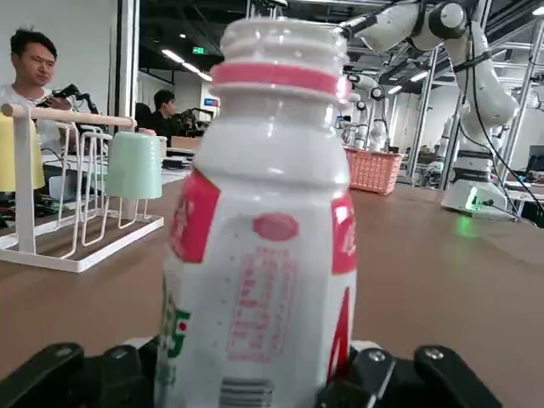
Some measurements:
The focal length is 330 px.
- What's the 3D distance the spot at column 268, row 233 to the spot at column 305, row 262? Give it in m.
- 0.012m
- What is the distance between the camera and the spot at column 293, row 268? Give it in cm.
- 8.4cm
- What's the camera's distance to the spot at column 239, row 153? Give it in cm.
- 8.4cm
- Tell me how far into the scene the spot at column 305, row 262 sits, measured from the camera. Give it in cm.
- 8.4cm
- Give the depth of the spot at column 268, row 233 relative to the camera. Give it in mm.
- 82mm
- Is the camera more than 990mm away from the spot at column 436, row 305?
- nope
